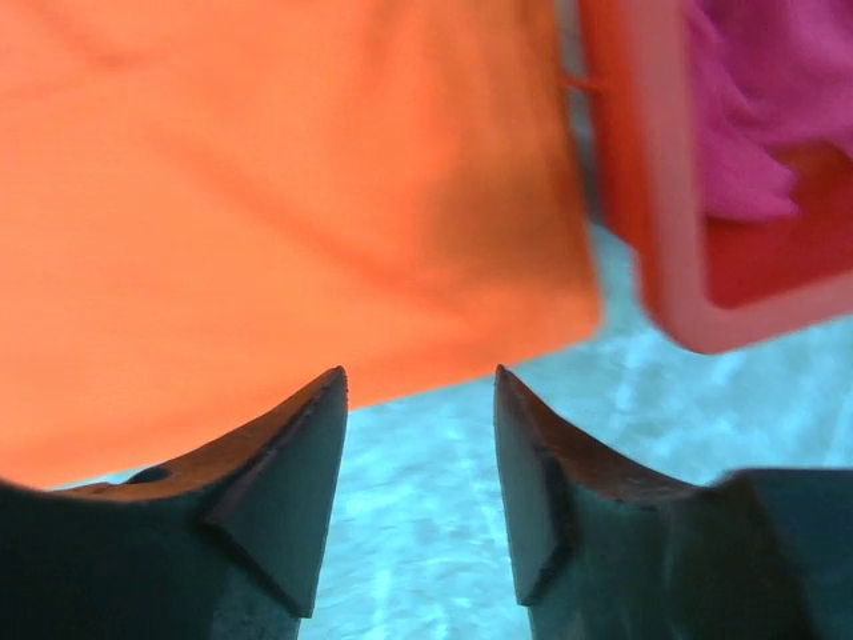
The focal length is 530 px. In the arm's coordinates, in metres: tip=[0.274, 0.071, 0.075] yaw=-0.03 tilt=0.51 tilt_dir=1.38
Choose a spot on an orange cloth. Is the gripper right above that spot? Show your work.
Orange cloth: pixel (259, 194)
Where the gripper would land: (411, 305)
Gap right in the image ~ -0.053 m
Gap up in the image ~ 0.045 m
Image right, in the arm's axes = (cos(yaw), sin(yaw)) = (cos(-0.03), sin(-0.03)) = (1.000, -0.030)
Image up, in the arm's axes = (-sin(yaw), cos(yaw)) = (0.030, 1.000)
Move = gap right * image right + gap up * image up = -0.053 * (1.000, -0.030) + 0.045 * (0.030, 1.000) = (-0.052, 0.047) m
Goal = tip + move = (0.274, 0.071) + (-0.052, 0.047) = (0.222, 0.118) m
Distance to move = sqrt((-0.052)**2 + 0.047**2) = 0.070 m
Lined up (within 0.02 m)? 0.070 >= 0.02, so no
